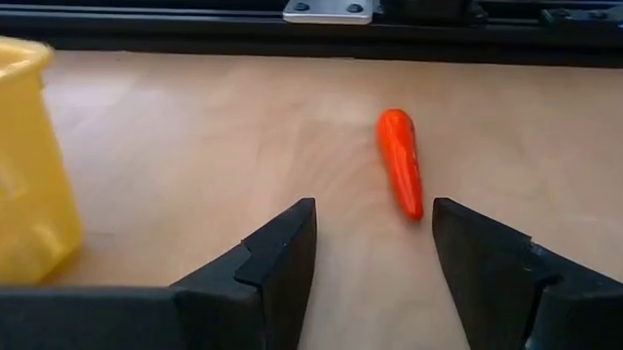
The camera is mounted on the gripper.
How far forward of the tool tip is the slim orange-red carrot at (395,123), along the tool axis? Report lengths in cm. No need to be exact. Tell me briefly. 4 centimetres.
Which horizontal and vertical shift centers the end effector on the slim orange-red carrot? Report lengths in cm. No need to be exact. Answer in a sentence. It needs 1 centimetre to the right and 2 centimetres up.
fingers to the yellow basket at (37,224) how far
Report lengths in cm. No need to be exact. Answer in a sentence. I'd put it at 10 centimetres.
